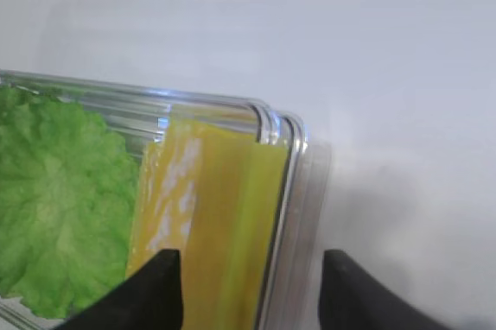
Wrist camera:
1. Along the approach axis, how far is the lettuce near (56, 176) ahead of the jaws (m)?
0.124
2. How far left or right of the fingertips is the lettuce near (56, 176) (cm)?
left 10.7
